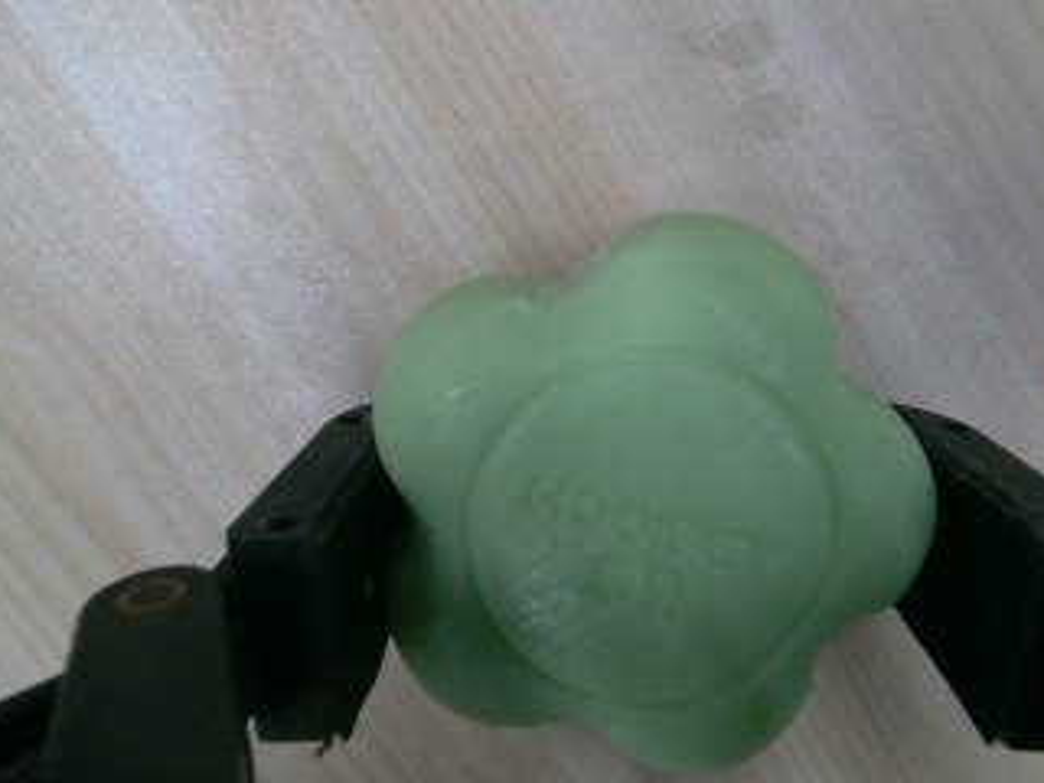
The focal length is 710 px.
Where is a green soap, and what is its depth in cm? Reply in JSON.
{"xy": [663, 484], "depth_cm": 6.3}
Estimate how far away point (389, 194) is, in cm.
10.0
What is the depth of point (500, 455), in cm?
6.6
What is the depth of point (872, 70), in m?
0.097
